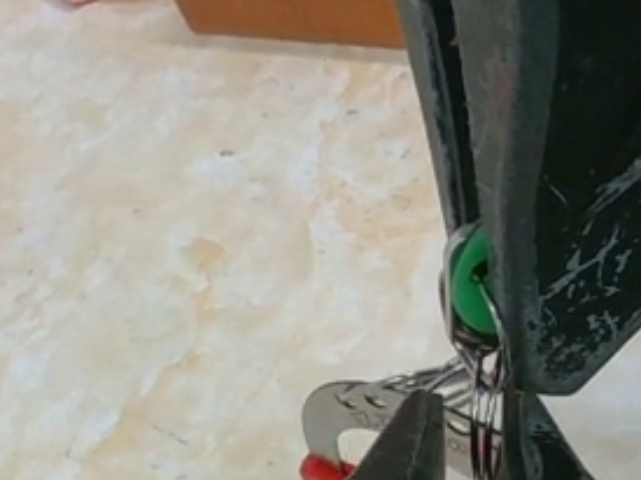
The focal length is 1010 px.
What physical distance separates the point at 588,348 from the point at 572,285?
1.4 cm

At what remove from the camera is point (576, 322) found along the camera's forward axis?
12.4 cm

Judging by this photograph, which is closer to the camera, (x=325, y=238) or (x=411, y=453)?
(x=411, y=453)

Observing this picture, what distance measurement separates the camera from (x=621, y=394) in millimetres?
297

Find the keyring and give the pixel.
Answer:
(488, 432)

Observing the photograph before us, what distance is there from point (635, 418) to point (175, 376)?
162mm

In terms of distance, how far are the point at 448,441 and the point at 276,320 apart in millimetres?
226

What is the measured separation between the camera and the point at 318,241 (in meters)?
0.388

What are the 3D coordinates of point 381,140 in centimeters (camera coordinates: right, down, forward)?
(2.6, -4.0, 41.5)

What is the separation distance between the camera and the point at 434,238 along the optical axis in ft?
1.204

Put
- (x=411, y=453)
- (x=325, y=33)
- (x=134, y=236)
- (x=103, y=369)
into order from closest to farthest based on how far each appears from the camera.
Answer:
(x=411, y=453) < (x=103, y=369) < (x=134, y=236) < (x=325, y=33)

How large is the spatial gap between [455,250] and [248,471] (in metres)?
0.219

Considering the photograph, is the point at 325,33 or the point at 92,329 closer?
the point at 92,329

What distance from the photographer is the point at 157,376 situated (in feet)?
1.206

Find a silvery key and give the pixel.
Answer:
[367, 411]

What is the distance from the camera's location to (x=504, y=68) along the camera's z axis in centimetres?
8.7

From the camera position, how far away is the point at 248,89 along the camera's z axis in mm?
471

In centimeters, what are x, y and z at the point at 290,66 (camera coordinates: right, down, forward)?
(-1.2, -7.9, 47.2)

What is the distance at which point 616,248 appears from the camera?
4.62 inches
